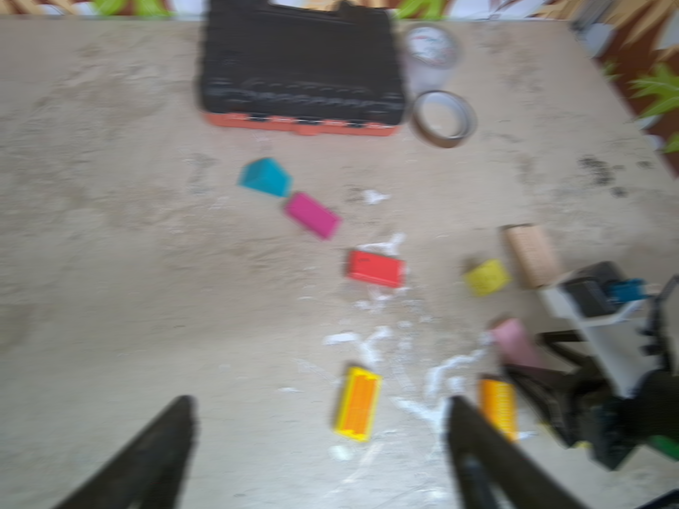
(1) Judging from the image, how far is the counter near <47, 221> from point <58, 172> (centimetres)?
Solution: Around 6.0 centimetres.
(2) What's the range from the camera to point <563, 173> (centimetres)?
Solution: The depth is 47.0 centimetres.
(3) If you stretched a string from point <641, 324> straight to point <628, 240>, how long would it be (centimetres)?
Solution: I'd say 29.5 centimetres.
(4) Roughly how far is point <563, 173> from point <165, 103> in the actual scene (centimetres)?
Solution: Estimated: 59.2 centimetres.
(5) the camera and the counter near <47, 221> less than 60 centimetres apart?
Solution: Yes.
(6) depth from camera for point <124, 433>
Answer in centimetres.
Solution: About 24.4 centimetres from the camera.
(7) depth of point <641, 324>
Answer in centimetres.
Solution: Roughly 23.5 centimetres.
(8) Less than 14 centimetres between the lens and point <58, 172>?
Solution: No.
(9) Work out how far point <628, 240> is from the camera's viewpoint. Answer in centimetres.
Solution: Point <628, 240> sits about 44.9 centimetres away.
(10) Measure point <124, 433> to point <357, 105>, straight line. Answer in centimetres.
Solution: They're about 40.3 centimetres apart.
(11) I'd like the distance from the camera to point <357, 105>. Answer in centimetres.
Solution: Close to 35.8 centimetres.
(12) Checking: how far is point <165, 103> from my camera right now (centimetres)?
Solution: The depth is 36.5 centimetres.
